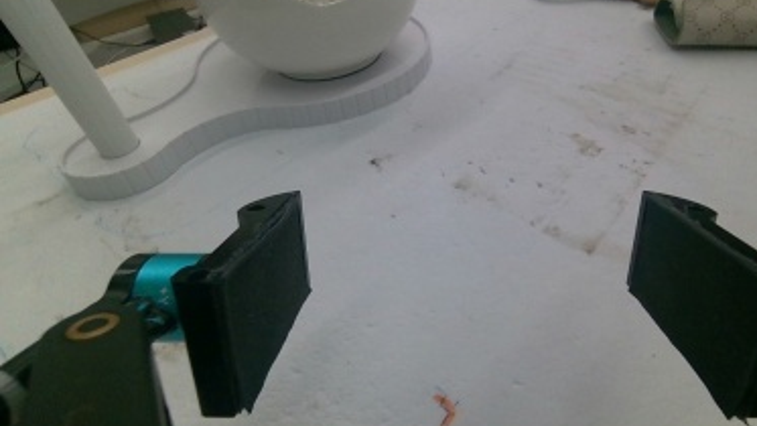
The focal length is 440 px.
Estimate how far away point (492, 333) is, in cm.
16.6
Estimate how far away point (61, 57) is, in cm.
20.3
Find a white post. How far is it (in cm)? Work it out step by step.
Position in the image: (31, 17)
Opposite edges: (44, 74), (82, 50)
Apparent size = sqrt((82 - 44)^2 + (74 - 50)^2) = 45 px
Physical size ≈ 2.0 cm
Distance = focal length * physical size / apparent size = 440 * 2.0 / 45 = 19.6 cm
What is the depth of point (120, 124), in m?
0.234
